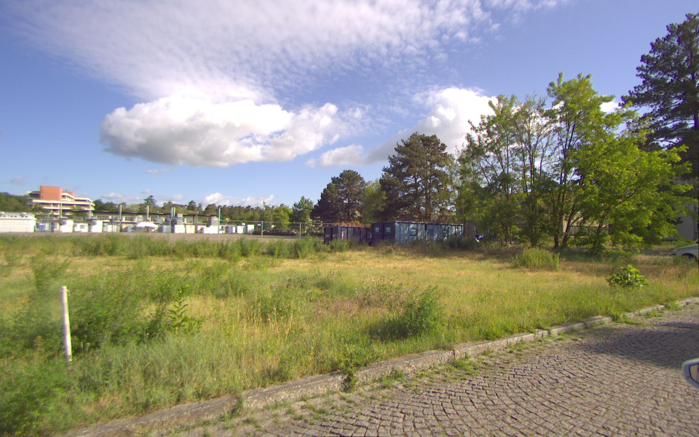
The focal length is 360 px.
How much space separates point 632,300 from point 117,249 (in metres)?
17.5

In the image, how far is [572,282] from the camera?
935 cm

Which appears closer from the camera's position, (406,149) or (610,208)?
(610,208)

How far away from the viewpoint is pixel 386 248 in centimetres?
1905

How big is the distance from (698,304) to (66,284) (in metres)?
13.3

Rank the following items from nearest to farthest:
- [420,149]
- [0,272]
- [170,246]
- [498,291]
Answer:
[498,291] < [0,272] < [170,246] < [420,149]

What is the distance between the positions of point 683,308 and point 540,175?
585 inches

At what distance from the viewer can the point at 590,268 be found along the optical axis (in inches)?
524

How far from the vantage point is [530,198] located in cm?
2297

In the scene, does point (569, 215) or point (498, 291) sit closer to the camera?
point (498, 291)

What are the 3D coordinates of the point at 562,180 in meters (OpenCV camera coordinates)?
(12.41, -2.32, 21.17)

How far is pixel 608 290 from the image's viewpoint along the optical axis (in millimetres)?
7982

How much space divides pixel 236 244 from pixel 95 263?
4.91 meters

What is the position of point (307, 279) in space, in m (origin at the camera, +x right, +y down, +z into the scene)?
(-1.22, 1.52, 9.82)

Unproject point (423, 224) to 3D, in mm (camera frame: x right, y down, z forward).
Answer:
(4799, 234, 24102)

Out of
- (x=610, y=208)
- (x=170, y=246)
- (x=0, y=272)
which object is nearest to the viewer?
(x=0, y=272)

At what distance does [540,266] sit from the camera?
1354 centimetres

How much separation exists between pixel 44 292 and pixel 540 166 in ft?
72.4

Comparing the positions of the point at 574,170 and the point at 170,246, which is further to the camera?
the point at 574,170

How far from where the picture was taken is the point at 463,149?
23889 millimetres

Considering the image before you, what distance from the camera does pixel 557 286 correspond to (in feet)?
26.9

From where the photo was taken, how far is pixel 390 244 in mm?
20356

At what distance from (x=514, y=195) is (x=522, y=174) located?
1.68 metres
